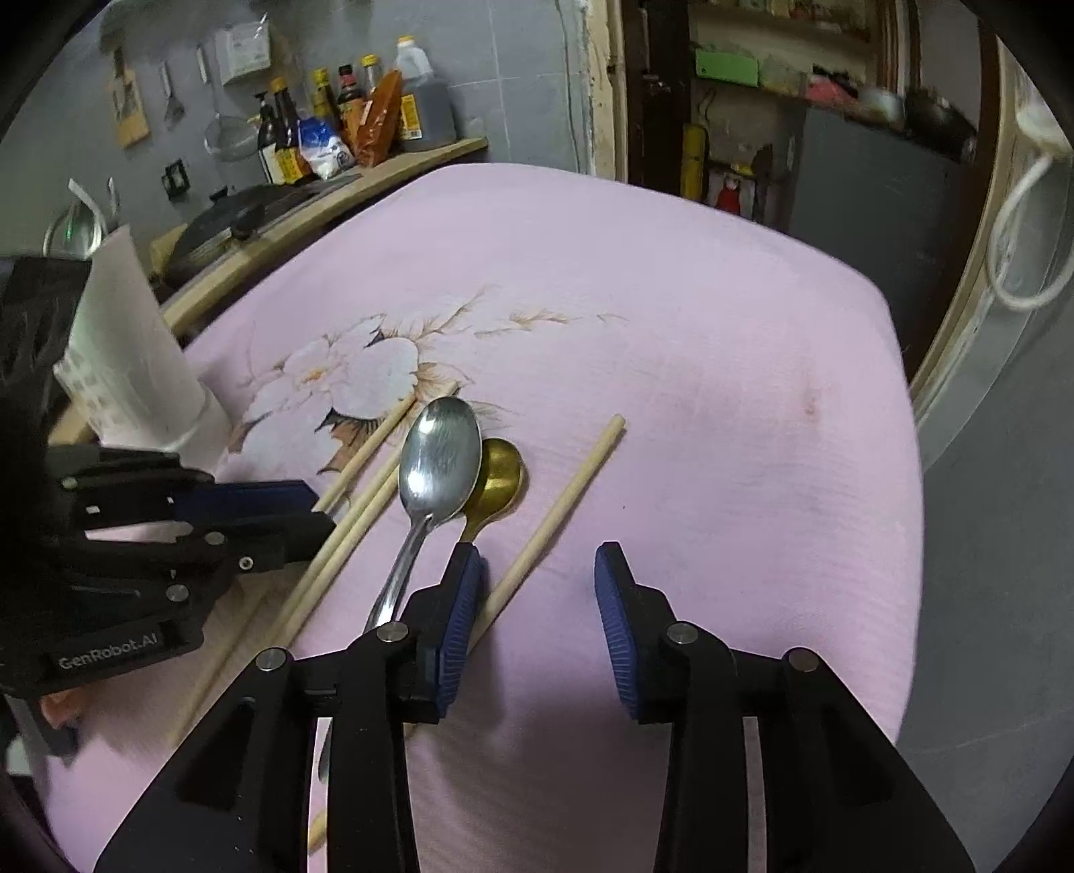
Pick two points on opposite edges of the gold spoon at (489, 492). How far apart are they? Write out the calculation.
True span ~ 1.5 cm
Endpoints: (473, 488), (517, 500)
Apparent span = sqrt((517 - 473)**2 + (500 - 488)**2) = 46 px
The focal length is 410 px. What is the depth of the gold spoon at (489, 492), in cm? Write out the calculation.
Depth = focal length * true span / apparent span = 410 * 1.5 / 46 = 13.4 cm
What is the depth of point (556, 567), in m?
0.121
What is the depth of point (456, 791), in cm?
8.2
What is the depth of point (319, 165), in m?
0.585
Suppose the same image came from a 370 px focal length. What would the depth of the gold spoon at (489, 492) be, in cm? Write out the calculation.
Depth = focal length * true span / apparent span = 370 * 1.5 / 46 = 12.1 cm
